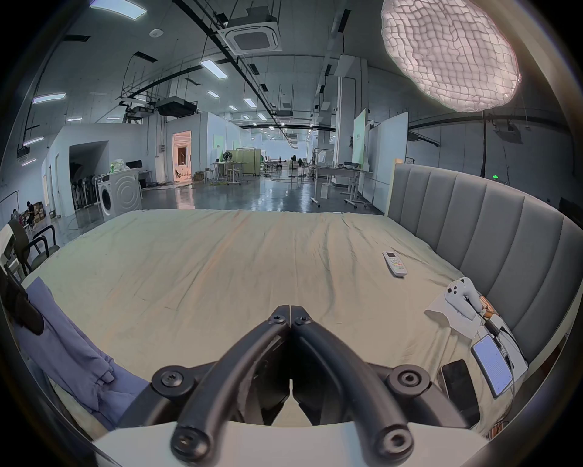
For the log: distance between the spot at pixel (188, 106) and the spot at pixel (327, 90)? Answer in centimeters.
559.3 centimeters
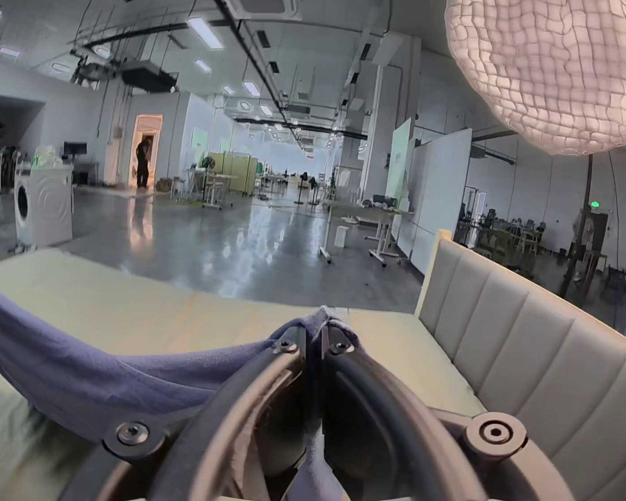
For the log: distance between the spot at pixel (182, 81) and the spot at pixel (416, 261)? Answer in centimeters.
787.5 centimeters
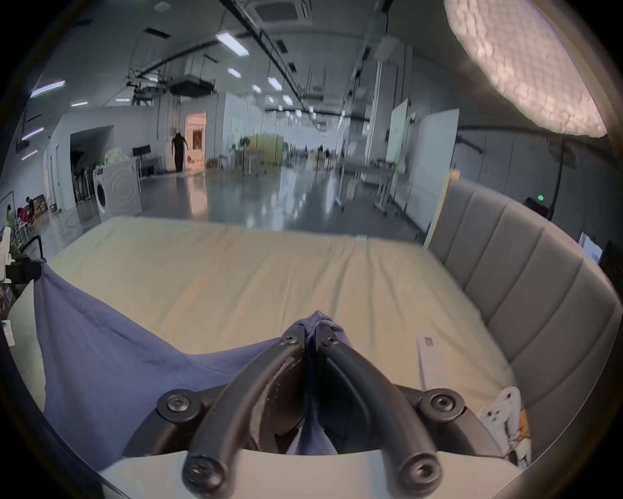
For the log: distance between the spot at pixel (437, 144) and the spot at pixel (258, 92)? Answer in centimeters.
681.0 centimeters
